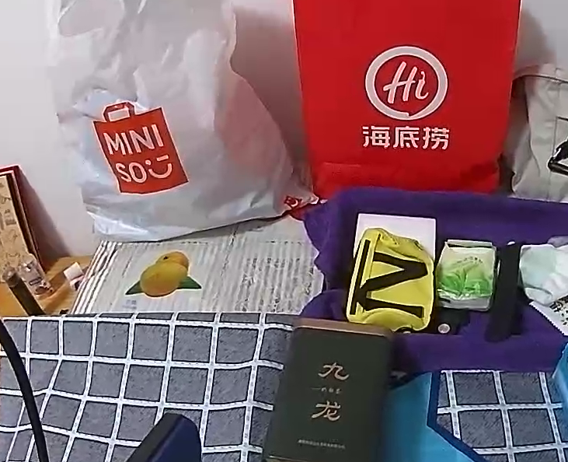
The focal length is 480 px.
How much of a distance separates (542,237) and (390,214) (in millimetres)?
178

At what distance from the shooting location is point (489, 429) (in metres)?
0.330

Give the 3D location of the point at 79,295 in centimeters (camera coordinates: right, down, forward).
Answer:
(-24.4, 6.8, 52.4)

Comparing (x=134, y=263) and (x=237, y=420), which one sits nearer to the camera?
(x=237, y=420)

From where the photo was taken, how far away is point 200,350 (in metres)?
0.423

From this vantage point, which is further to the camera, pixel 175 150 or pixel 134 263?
pixel 134 263

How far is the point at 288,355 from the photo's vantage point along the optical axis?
0.350m

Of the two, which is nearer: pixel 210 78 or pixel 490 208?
pixel 210 78

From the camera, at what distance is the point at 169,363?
0.420 meters

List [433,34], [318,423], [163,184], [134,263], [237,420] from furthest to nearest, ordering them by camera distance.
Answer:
[134,263] → [163,184] → [433,34] → [237,420] → [318,423]

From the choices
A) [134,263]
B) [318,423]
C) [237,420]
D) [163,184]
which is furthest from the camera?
[134,263]

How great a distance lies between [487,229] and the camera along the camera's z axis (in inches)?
19.92

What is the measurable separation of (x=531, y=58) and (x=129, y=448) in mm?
654

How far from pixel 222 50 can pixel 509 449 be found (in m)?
0.432

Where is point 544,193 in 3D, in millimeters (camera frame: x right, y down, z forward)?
(302, -50, 502)

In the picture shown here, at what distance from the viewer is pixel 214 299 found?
1.603ft

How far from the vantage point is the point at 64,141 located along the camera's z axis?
0.509 metres

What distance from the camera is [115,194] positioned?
516 mm

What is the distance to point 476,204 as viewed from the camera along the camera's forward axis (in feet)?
1.671

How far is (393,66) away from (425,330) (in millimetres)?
268

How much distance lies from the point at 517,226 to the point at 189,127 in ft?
1.219

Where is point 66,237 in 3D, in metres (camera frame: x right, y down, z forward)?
(-0.425, 0.002, 0.859)

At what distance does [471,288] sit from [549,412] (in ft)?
0.432
